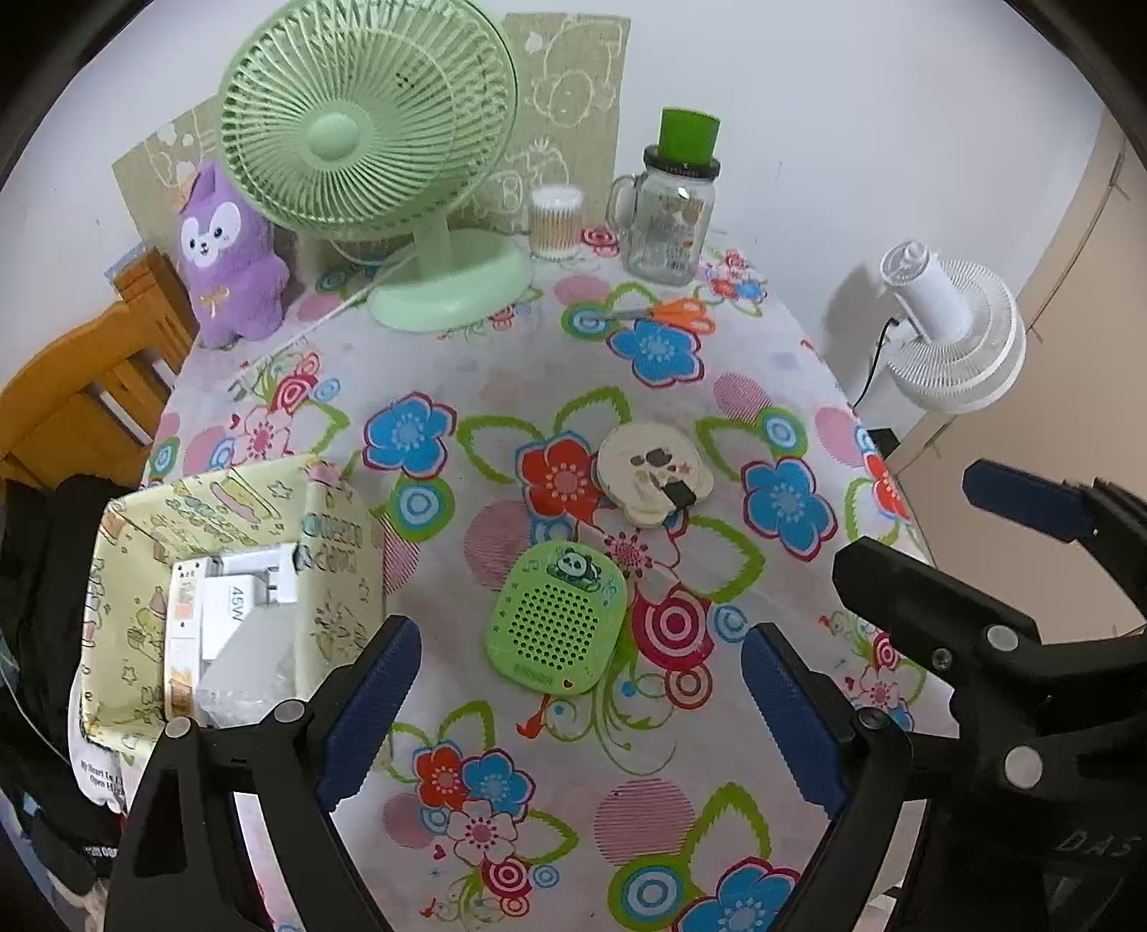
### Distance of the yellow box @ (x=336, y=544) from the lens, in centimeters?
From the viewpoint of this photo, the yellow box @ (x=336, y=544) is 19 centimeters away.

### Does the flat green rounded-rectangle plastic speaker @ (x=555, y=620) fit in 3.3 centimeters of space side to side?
No

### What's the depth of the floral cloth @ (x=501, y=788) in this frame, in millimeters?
The floral cloth @ (x=501, y=788) is at a depth of 207 millimeters.

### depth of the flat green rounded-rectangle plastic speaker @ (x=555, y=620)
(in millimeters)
Seen from the camera, the flat green rounded-rectangle plastic speaker @ (x=555, y=620) lies at a depth of 247 millimeters.

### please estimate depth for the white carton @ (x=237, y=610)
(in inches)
Measured from the camera, the white carton @ (x=237, y=610) is 8 inches away.

